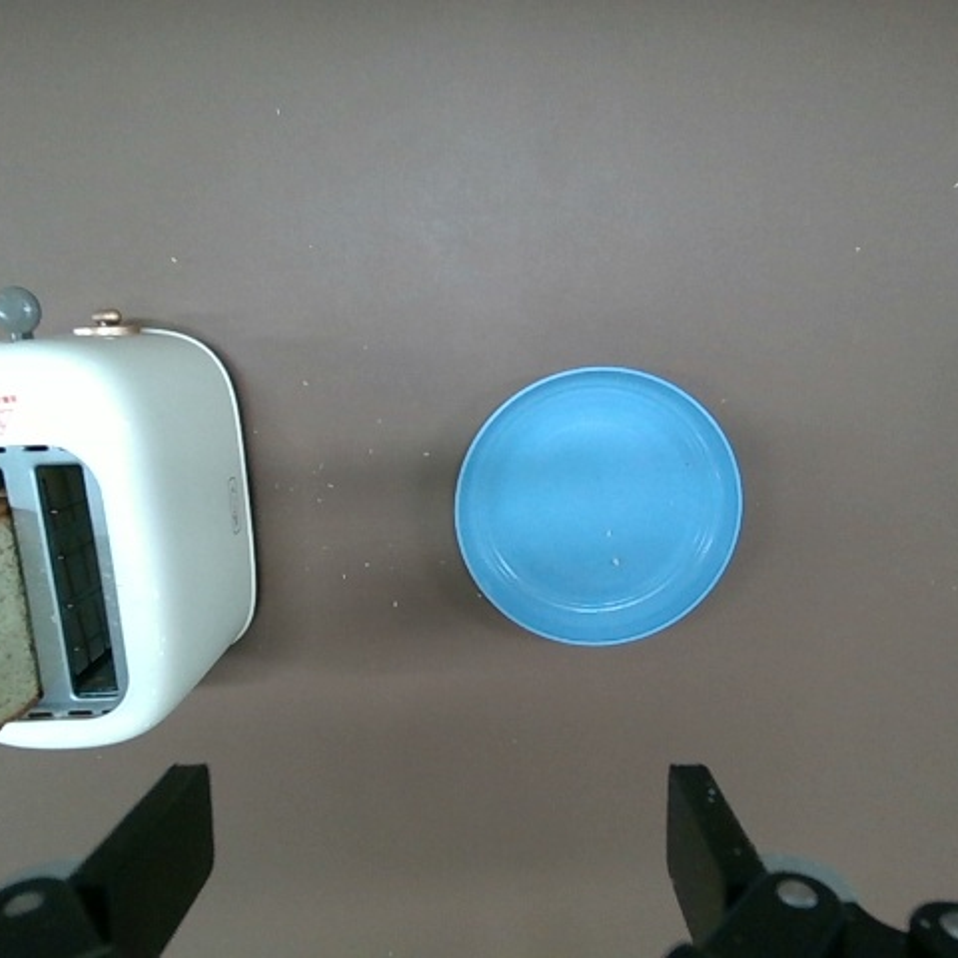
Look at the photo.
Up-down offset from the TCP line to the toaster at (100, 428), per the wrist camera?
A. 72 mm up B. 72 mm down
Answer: A. 72 mm up
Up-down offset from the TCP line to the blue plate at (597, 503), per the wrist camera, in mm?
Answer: 16 mm up.
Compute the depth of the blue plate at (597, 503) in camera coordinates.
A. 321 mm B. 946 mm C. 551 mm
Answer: C. 551 mm
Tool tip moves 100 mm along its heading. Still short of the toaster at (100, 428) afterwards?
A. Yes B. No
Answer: A. Yes
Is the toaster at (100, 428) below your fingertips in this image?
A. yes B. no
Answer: B. no
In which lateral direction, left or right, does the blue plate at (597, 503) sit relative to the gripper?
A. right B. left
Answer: A. right
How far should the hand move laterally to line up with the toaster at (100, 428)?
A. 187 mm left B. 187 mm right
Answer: A. 187 mm left
